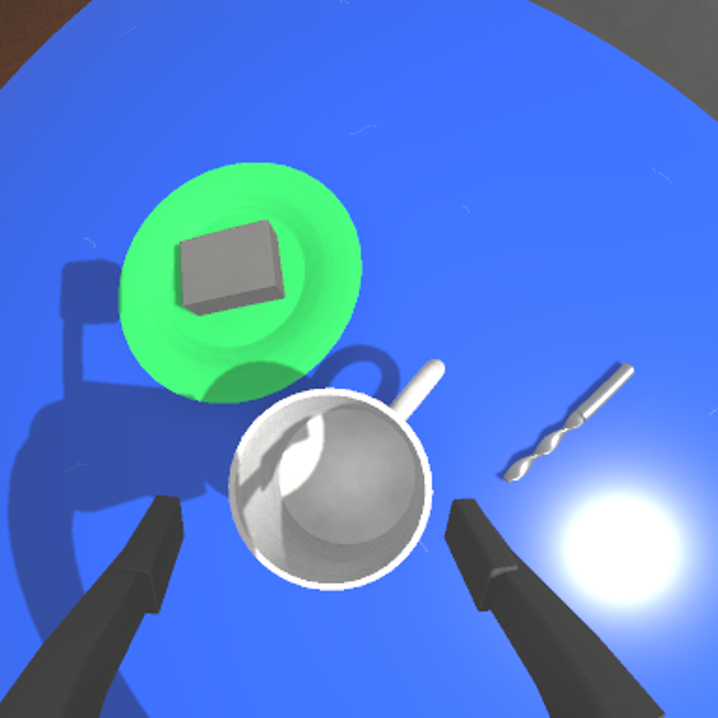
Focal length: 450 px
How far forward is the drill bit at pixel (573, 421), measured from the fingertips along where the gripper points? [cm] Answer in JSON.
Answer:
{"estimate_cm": 9.7}
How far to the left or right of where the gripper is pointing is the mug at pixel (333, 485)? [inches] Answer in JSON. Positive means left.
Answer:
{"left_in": -0.6}
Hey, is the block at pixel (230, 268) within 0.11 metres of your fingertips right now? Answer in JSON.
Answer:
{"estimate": false}
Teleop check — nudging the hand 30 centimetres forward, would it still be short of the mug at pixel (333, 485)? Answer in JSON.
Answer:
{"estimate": false}
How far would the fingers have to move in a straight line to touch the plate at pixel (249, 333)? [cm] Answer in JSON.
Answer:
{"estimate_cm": 17.4}
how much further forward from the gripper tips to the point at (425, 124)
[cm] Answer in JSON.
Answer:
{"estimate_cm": 21.6}
